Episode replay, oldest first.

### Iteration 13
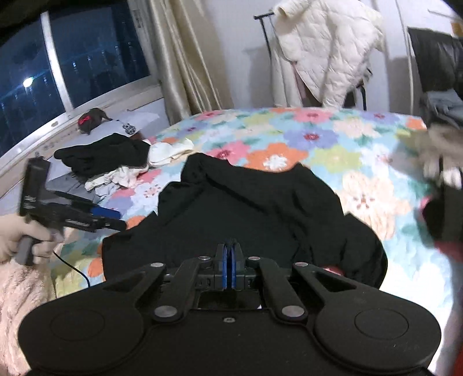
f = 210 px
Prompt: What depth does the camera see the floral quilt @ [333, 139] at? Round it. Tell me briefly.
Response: I'd say 50 cm.

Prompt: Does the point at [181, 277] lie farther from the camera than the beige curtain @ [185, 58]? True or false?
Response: false

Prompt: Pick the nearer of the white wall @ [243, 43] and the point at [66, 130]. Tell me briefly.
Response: Closer: the point at [66, 130]


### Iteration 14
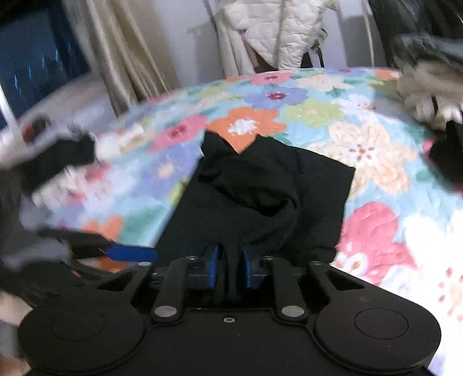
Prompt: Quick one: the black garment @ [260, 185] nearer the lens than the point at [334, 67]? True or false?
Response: true

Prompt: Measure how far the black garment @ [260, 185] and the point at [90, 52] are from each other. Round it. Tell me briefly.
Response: roughly 155 cm


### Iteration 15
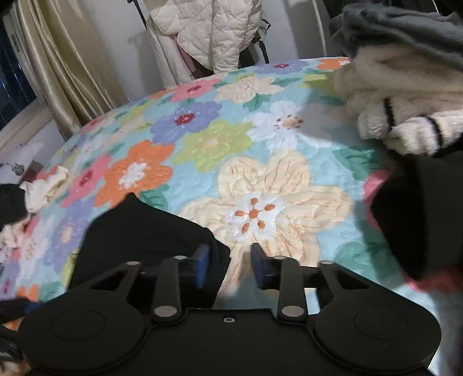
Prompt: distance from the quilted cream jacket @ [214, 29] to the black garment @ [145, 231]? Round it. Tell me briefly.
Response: approx 77 cm


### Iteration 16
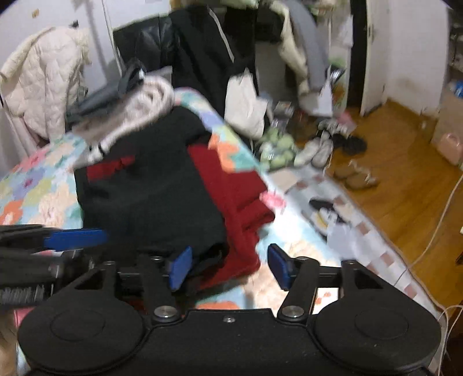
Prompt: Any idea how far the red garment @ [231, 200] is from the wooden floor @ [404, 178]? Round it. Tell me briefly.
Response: approx 153 cm

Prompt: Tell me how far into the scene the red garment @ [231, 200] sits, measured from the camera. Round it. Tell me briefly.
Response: Its depth is about 22 cm.

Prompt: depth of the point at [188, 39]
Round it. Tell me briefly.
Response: Roughly 84 cm.

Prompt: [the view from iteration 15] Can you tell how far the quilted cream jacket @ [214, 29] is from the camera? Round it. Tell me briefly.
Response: It's about 60 cm away.

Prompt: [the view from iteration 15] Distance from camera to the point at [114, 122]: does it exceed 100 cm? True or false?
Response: false

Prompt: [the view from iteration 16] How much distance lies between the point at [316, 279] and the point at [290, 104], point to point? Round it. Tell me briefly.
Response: About 153 cm apart.

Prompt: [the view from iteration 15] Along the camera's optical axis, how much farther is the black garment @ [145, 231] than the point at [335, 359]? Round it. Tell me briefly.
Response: Just about 16 cm.

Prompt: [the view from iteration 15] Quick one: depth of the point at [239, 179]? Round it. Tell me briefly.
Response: Estimated at 24 cm.

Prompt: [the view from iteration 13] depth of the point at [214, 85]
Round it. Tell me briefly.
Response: 137 cm from the camera.

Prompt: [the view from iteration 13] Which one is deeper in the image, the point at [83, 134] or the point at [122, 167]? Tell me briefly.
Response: The point at [83, 134].

